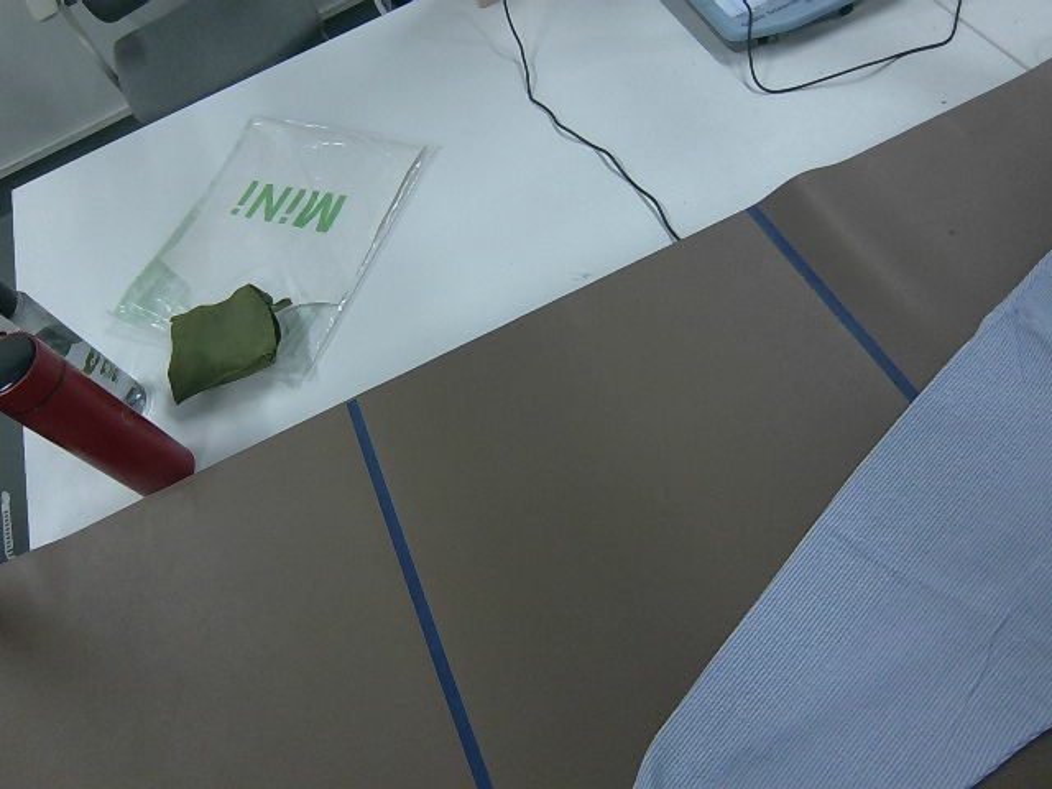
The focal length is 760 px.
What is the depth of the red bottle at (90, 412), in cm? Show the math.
True size: about 6.0 cm
Endpoints: (64, 448), (106, 391)
Apparent size = sqrt((106 - 64)^2 + (448 - 391)^2) = 71 px
Depth = focal length * true size / apparent size = 760 * 6.0 / 71 = 64.2 cm
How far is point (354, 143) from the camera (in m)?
1.01
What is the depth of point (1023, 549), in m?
0.51
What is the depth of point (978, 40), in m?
0.88
